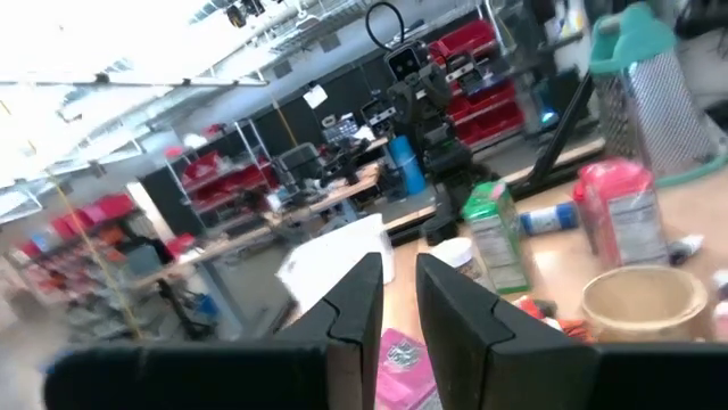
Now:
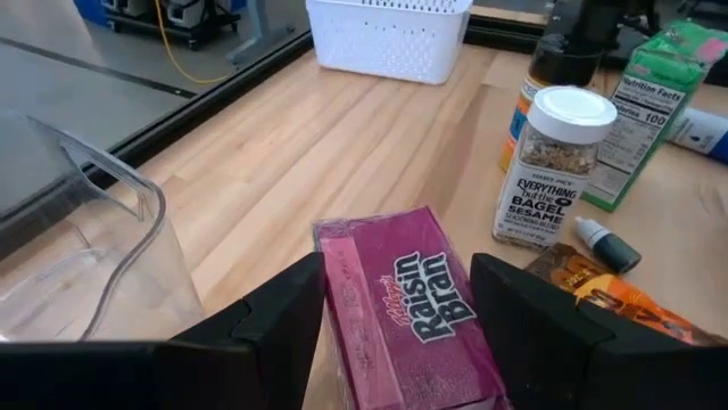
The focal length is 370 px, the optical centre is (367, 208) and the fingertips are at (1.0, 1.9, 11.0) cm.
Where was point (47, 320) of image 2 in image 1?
out of view
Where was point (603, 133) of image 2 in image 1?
[472, 253]
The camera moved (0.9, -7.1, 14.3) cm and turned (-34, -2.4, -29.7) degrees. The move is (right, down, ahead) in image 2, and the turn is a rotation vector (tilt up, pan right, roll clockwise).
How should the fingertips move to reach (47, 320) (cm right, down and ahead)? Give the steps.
Match in image 1: out of view, so can't triangulate
Estimated depth ≈ 23.3 cm
Right of the camera ≈ -20.5 cm
Down from the camera ≈ 7.2 cm
Offset = (right, down, depth) − fingertips = (-20.5, 7.2, 23.3) − (1.0, 1.9, 11.0) = (-21.5, 5.3, 12.3) cm
Would closing now pinch that exact spot? no
